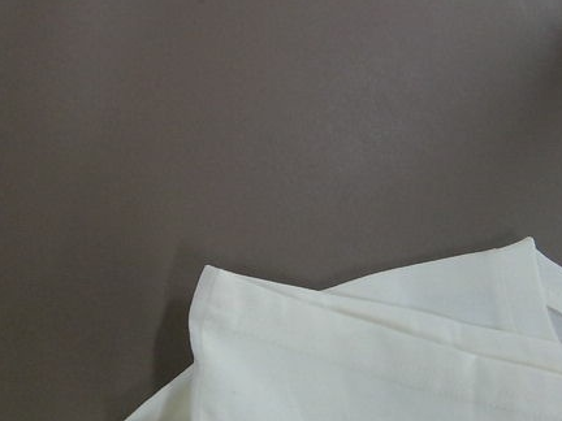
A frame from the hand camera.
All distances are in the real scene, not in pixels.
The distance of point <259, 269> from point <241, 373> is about 0.044m.
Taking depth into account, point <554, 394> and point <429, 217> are 0.095m apart.
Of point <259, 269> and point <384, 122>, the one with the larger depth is point <384, 122>.
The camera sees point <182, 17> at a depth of 0.287m.
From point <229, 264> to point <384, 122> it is 0.112m.
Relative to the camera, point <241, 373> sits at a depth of 0.232m.
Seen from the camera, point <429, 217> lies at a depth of 0.293m.
